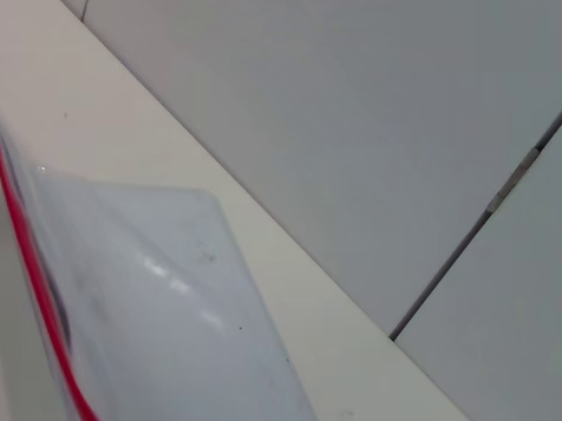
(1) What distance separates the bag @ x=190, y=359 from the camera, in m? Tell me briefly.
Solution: The bag @ x=190, y=359 is at a depth of 0.390 m.
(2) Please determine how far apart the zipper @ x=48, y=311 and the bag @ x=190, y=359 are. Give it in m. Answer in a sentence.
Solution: The bag @ x=190, y=359 lies at a distance from the zipper @ x=48, y=311 of about 0.080 m.
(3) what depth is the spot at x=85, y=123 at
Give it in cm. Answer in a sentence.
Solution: The distance between the lens and the spot at x=85, y=123 is 52.0 cm.
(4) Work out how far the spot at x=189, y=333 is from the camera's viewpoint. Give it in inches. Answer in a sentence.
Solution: The spot at x=189, y=333 appears at a camera distance of 15.9 in.
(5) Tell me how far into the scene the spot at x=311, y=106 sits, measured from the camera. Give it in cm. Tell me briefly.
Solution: The spot at x=311, y=106 is at a depth of 47.7 cm.
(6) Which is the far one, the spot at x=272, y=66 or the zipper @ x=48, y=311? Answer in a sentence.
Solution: In terms of distance to the camera, between the spot at x=272, y=66 and the zipper @ x=48, y=311 the larger belongs to the spot at x=272, y=66.
